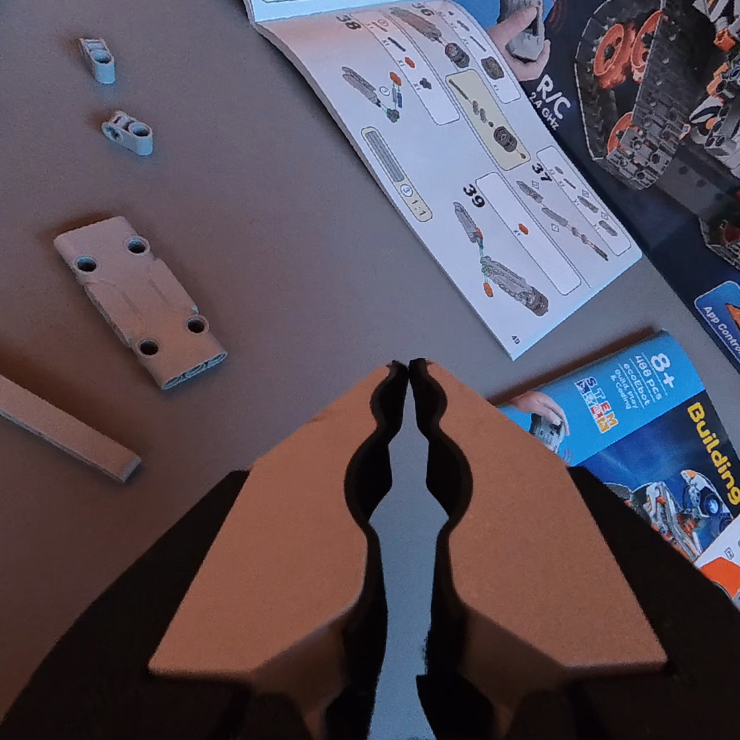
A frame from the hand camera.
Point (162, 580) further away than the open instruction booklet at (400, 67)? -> No.
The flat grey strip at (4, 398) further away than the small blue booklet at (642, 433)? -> No.
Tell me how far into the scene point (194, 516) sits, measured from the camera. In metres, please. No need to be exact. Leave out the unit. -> 0.09
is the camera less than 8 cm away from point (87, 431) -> No.
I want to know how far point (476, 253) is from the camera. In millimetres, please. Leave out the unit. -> 245
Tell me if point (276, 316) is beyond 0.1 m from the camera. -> Yes.
